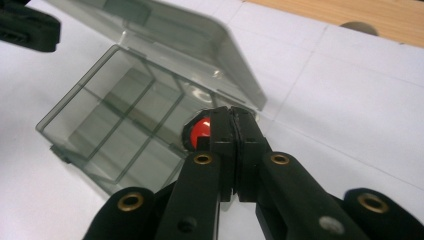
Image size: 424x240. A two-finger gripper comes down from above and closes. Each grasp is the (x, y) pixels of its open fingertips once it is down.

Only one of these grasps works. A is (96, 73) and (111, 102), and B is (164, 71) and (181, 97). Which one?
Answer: A

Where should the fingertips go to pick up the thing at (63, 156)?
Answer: [[157, 96], [187, 71]]

